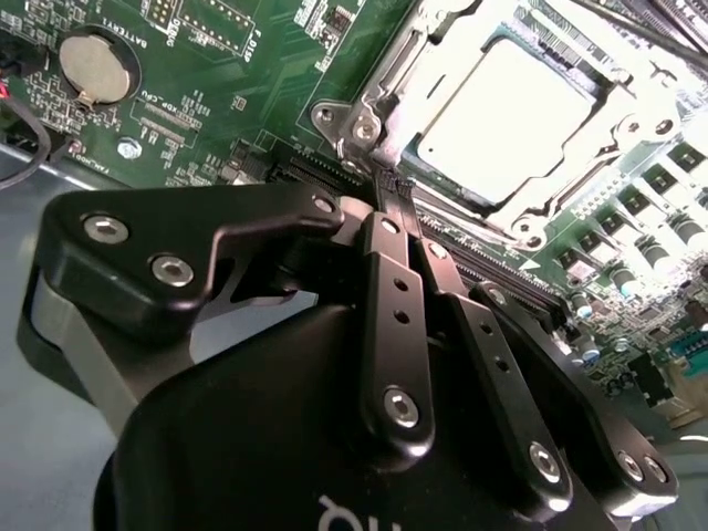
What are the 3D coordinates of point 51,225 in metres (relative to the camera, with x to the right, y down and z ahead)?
(-0.048, -0.006, 0.070)

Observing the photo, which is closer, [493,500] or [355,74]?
[493,500]

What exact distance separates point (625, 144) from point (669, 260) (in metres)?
0.057

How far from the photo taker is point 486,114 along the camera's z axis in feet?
0.434

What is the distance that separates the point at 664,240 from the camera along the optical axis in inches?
6.68

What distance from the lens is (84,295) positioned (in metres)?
0.071

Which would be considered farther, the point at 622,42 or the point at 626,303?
the point at 626,303

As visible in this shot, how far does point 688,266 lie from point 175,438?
203 mm

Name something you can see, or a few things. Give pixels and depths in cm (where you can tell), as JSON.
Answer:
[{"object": "cpu cover", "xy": [603, 183], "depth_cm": 15.4}, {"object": "wire-like locking lever", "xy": [389, 69]}]

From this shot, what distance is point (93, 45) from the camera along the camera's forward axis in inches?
4.88

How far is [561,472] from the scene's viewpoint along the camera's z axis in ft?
0.238

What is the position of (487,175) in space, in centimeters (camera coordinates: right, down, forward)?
(4.5, -2.9, 14.6)

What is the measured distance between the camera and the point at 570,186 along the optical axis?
15.0 centimetres

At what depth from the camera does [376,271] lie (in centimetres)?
9.8

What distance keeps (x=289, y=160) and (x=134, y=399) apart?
3.85 inches

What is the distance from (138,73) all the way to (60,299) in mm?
91

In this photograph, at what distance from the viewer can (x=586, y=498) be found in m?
0.079

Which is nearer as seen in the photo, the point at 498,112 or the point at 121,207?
the point at 121,207
